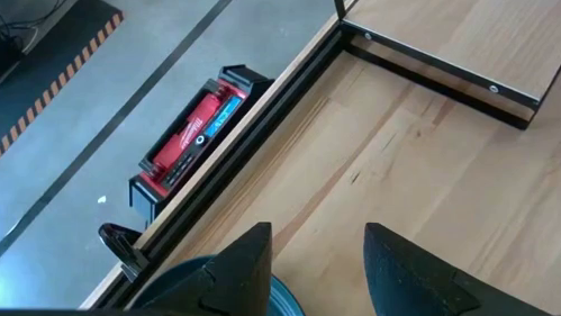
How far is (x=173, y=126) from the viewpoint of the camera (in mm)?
1104

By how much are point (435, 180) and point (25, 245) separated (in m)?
2.010

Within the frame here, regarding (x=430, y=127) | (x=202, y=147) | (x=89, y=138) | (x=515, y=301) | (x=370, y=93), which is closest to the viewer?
(x=515, y=301)

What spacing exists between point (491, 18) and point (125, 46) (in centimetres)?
214.1

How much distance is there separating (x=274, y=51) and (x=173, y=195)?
926mm

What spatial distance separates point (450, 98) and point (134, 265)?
14.00 inches

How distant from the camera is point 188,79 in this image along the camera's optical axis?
1.809m

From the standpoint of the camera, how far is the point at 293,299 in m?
0.293

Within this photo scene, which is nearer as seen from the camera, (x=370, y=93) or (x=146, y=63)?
(x=370, y=93)

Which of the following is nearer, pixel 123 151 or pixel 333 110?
pixel 333 110

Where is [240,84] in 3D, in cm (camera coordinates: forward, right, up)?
(107.8, -11.7, 21.2)

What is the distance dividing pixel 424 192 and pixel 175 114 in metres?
1.558

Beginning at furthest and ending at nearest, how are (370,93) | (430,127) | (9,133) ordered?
(9,133) > (370,93) > (430,127)

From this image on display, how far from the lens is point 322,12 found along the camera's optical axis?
1.681 meters

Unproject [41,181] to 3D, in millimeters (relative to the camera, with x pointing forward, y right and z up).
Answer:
(1891, -1235, -123)

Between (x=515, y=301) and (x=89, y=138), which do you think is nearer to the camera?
(x=515, y=301)

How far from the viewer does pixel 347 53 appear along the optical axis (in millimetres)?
419

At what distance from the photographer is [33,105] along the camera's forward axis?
2.198 m

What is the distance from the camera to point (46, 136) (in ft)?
6.665

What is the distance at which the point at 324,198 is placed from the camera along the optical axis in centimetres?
35.6

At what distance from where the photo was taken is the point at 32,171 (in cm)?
195.2

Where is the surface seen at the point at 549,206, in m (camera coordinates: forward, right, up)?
(0.287, 0.219, -0.039)

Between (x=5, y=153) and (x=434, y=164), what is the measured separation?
2464mm
